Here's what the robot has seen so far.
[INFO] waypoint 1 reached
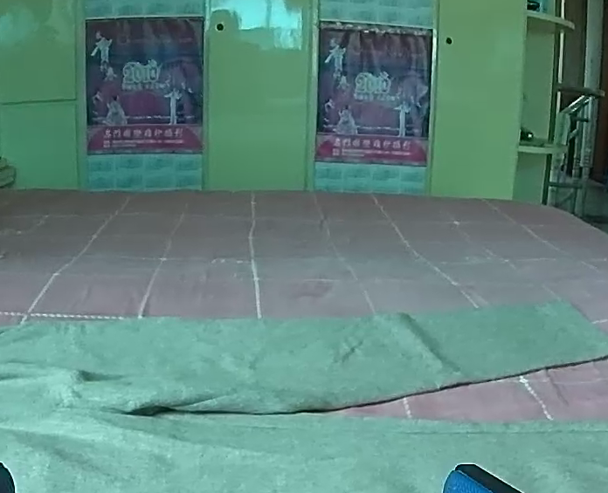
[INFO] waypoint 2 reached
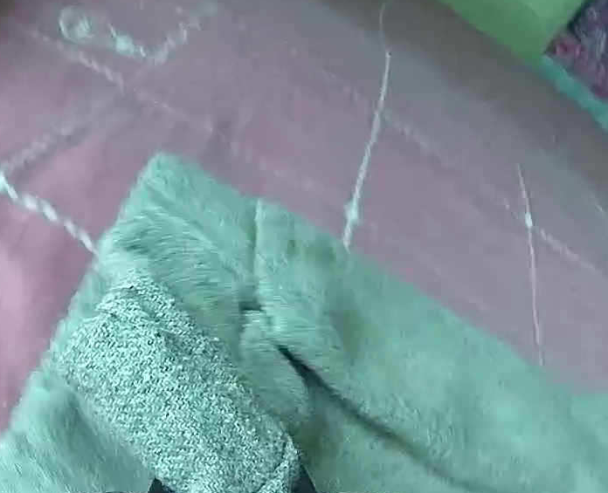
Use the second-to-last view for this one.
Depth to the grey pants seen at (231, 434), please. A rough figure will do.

55 cm or so.

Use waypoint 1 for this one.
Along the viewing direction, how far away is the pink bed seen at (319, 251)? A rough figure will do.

Around 114 cm.

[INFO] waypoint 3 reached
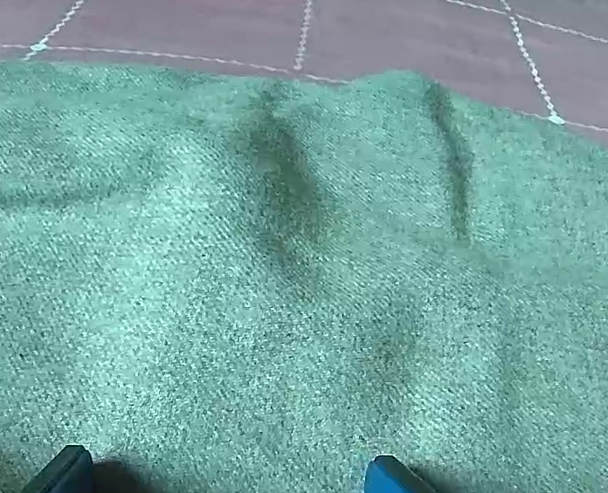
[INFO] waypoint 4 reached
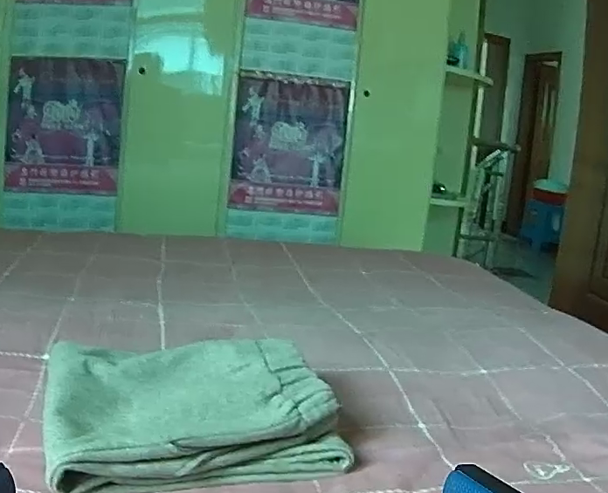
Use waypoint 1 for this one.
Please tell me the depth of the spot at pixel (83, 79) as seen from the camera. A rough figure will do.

Approximately 201 cm.

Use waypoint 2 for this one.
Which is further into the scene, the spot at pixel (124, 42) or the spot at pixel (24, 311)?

It's the spot at pixel (124, 42).

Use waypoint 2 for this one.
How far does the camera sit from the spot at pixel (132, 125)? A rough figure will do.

I'd estimate 32 cm.

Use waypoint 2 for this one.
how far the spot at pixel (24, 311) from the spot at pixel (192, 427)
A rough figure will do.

Around 10 cm.

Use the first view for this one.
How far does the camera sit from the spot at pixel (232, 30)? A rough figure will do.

I'd estimate 202 cm.

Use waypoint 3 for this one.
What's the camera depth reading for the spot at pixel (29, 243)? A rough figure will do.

Somewhere near 18 cm.

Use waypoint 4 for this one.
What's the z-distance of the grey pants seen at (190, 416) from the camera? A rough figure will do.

That's 64 cm.

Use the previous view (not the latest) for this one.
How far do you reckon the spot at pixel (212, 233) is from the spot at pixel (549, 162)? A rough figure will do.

Best guess: 14 cm.

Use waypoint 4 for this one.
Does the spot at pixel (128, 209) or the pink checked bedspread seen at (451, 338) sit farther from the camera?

Probably the spot at pixel (128, 209).

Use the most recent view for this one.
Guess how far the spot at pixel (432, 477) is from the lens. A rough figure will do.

The depth is 63 cm.

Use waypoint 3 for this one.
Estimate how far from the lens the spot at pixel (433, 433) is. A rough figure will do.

14 cm, roughly.

